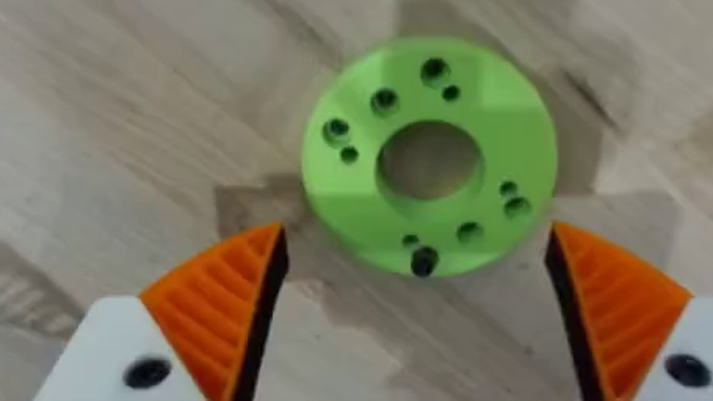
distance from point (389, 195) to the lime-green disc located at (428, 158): 2.0 cm
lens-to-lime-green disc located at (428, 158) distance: 21.1 cm
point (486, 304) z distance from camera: 23.8 cm
